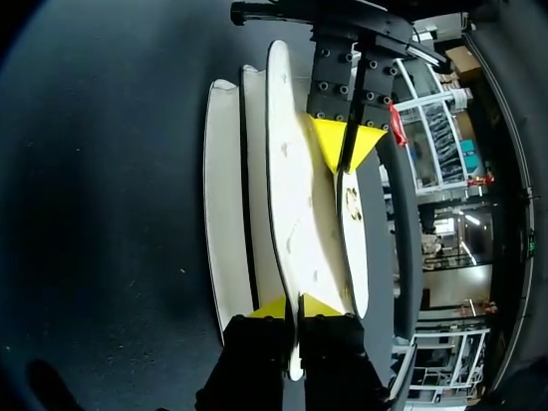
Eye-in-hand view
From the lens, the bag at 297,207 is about 109 mm away.
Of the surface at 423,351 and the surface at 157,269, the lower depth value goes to the surface at 157,269.
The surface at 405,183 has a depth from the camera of 913 mm.
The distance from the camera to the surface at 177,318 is 99 mm.
